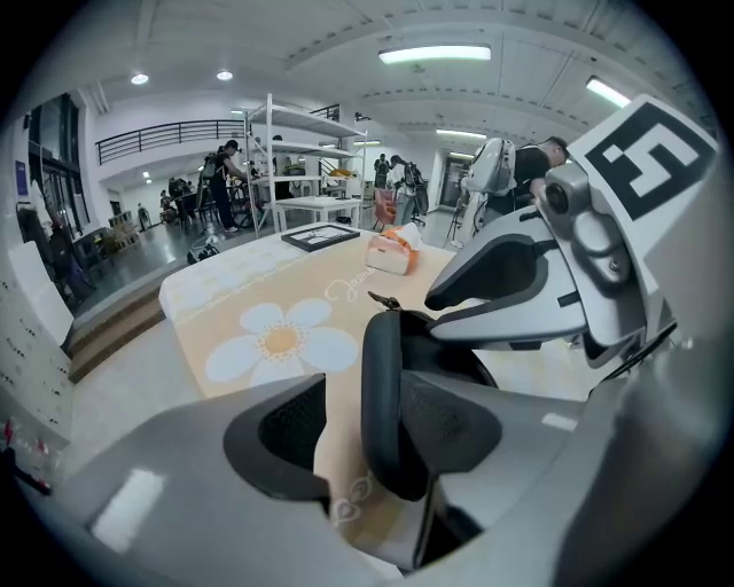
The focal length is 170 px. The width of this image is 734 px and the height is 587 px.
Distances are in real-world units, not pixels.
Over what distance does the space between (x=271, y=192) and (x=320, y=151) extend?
1184 millimetres

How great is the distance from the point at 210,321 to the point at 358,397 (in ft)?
0.783

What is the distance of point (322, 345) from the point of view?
0.654 ft

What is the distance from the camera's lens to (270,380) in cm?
15.6

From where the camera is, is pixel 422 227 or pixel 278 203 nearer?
pixel 278 203

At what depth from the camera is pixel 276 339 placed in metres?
0.200

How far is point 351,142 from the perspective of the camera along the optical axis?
2752 millimetres

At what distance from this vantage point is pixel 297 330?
8.45 inches

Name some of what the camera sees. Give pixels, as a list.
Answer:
- dark glasses case [383, 401]

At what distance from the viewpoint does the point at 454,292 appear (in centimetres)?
13.6

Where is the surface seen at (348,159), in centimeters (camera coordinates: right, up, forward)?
(-24.7, 253.3, 291.7)

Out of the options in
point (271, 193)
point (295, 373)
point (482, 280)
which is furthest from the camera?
point (271, 193)

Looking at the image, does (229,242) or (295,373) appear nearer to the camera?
(295,373)

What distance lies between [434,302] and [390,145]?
584.7 cm

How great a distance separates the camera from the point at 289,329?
0.708 feet

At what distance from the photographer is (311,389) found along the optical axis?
3.76 inches

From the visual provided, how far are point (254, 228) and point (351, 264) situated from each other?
285.0 cm

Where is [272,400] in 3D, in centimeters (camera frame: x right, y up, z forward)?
(-4.2, -5.4, 6.9)
